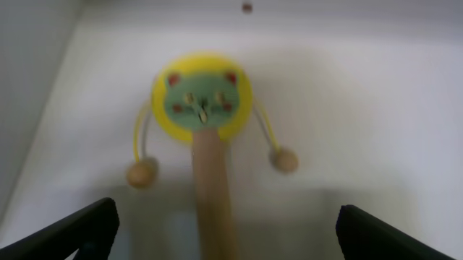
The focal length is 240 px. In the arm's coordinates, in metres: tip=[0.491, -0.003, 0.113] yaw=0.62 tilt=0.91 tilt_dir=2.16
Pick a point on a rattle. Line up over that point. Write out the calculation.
Rattle: pixel (205, 123)
Going straight down, the gripper lands at: (229, 208)
Offset right in the image ≈ -0.014 m
Offset up in the image ≈ 0.042 m
Image right, in the arm's axes = (cos(yaw), sin(yaw)) = (cos(0.62), sin(0.62)) = (0.814, 0.581)
Image up, in the arm's axes = (-sin(yaw), cos(yaw)) = (-0.581, 0.814)
Move = offset right × image right + offset up × image up = -0.014 × (0.814, 0.581) + 0.042 × (-0.581, 0.814) = (-0.036, 0.026) m
Goal = tip + move = (0.491, -0.003) + (-0.036, 0.026) = (0.455, 0.023) m
Distance to move = √((-0.036)² + 0.026²) = 0.044 m
Lined up to begin with (within 0.02 m)? 0.044 ≥ 0.02, so no
